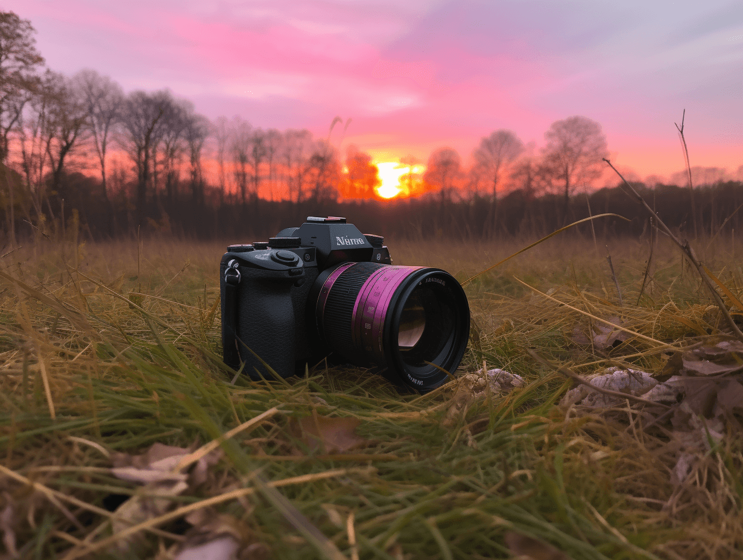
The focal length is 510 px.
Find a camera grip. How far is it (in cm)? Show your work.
Position in the image: (266, 329)
Edge pixels: (263, 280), (268, 378)
Apparent size = √((268 - 263)² + (378 - 280)²) = 98 px
True size ≈ 6.9 cm
Distance from the camera = focal length × true size / apparent size = 510 × 6.9 / 98 = 35.9 cm
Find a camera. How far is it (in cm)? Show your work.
Position in the image: (339, 308)
Edge pixels: (221, 288), (469, 330)
Apparent size = √((469 - 221)² + (330 - 288)²) = 252 px
True size ≈ 18.1 cm
Distance from the camera = focal length × true size / apparent size = 510 × 18.1 / 252 = 36.6 cm
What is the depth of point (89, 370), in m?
0.278
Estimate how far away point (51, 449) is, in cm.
22.6
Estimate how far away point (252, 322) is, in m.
0.357
